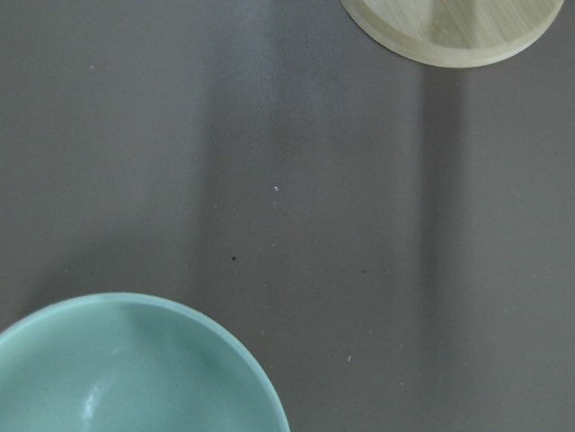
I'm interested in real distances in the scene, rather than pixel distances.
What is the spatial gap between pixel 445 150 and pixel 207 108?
0.447ft

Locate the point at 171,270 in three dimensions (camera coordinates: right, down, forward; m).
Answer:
(-0.062, 0.029, 0.219)

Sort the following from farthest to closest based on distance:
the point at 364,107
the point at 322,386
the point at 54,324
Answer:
1. the point at 364,107
2. the point at 322,386
3. the point at 54,324

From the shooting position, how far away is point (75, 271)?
216 mm

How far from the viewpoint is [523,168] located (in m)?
0.237

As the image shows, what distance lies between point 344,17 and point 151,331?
203 millimetres

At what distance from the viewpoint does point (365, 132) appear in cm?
23.6

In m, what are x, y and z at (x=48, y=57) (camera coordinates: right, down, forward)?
(-0.135, -0.089, 0.233)

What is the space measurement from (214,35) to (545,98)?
0.198m

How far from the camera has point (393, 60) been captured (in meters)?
0.244

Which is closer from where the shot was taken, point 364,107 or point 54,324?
point 54,324

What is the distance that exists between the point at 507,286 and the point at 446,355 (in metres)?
0.051

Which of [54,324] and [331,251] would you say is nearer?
[54,324]

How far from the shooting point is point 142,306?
16.5 cm

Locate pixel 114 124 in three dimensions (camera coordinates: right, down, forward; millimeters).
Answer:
(-96, -50, 229)

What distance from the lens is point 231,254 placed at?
22.1 cm

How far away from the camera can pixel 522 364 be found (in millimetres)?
220

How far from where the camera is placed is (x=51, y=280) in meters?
0.215

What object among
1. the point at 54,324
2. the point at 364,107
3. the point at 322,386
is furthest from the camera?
the point at 364,107

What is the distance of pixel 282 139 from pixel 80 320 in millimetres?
134

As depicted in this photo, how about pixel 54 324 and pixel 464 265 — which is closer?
pixel 54 324

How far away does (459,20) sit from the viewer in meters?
0.237
